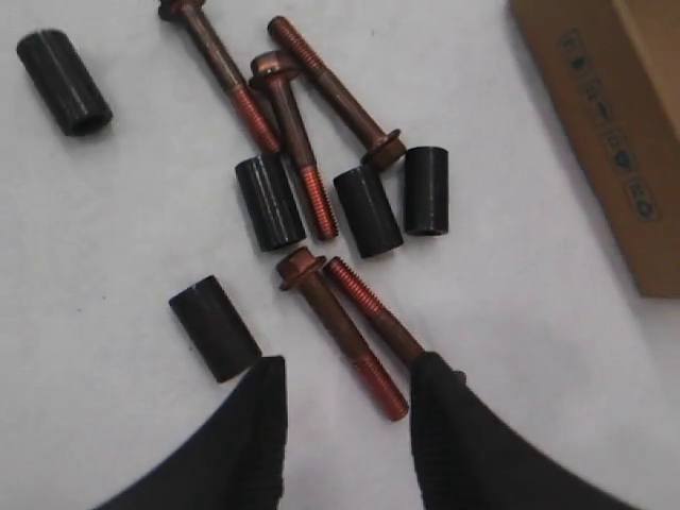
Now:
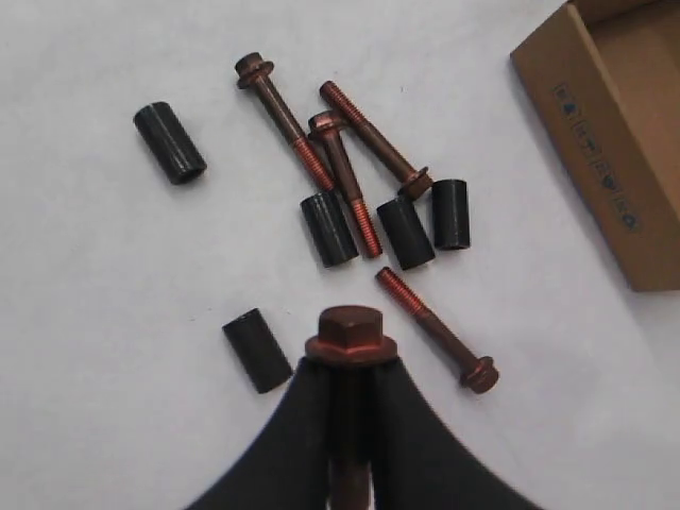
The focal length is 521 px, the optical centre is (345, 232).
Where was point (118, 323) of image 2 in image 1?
out of view
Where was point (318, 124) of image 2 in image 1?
[261, 68]
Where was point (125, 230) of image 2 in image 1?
[3, 191]
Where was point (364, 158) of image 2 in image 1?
[322, 117]
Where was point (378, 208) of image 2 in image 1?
[335, 179]
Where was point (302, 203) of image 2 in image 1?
[237, 168]
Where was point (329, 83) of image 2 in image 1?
[280, 19]
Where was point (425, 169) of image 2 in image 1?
[396, 132]
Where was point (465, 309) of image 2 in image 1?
[438, 308]
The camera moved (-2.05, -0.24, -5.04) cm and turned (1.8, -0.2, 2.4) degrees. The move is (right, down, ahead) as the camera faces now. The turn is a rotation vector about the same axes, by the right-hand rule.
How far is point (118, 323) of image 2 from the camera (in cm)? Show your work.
In image 1: out of view, so can't triangulate
Depth by eye: about 22.7 cm
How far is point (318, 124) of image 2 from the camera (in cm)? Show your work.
In image 1: (261, 68)
Lens distortion: small
With the camera's turn undone = (261, 68) rotated by (-1.8, 0.2, -2.4) degrees = (257, 89)
Parallax in x = 257 - 318 = -61 px
Pixels from centre = 257 - 345 = -88 px
Depth = (focal length * move right - pixels from centre * move ahead) / parallax = (521 * (-2.05) - (-88) * (-5.04)) / (-61) = (-1068.05 - 443.52) / (-61) = -1511.57 / (-61) = 24.8 cm
